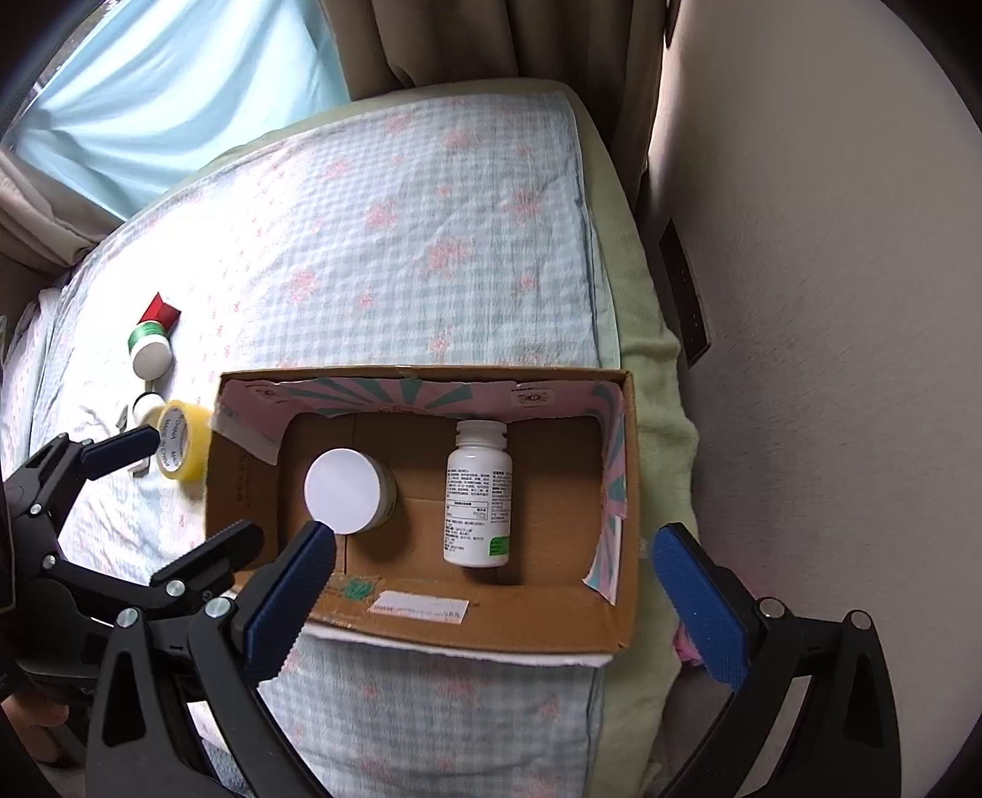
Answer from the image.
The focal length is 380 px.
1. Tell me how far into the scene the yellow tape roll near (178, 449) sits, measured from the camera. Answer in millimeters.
362
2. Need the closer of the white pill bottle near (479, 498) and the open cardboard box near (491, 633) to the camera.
open cardboard box
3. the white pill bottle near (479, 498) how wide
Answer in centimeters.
4.8
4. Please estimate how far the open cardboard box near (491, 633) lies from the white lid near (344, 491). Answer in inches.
6.2
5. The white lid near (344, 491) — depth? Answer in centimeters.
27.9
